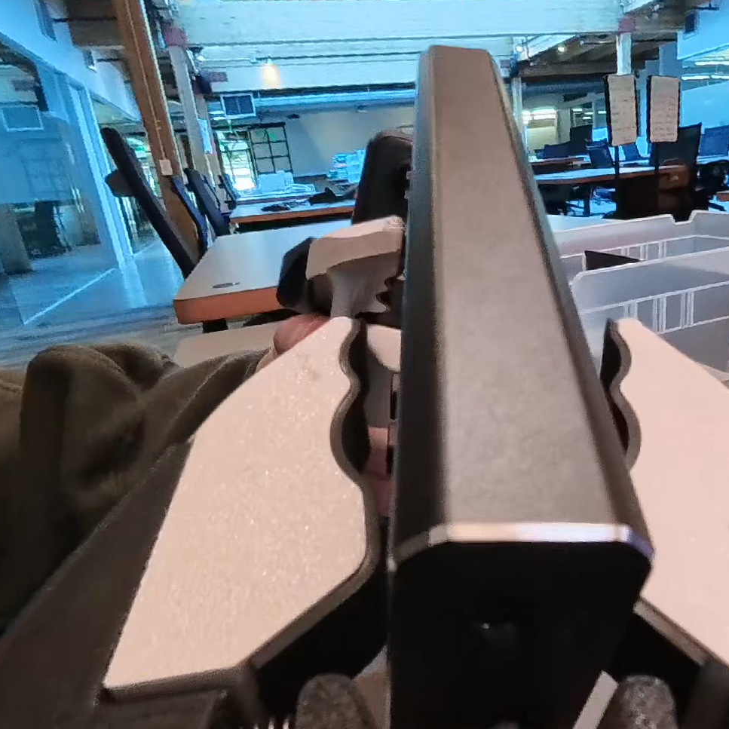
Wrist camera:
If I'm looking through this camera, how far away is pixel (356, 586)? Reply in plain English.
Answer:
Estimated at 7.2cm.
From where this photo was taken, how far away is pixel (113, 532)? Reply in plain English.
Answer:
Pixel (113, 532) sits about 8.5cm away.
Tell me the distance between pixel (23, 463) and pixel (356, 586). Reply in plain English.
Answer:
About 31.6cm.
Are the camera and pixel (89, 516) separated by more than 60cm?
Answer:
nope
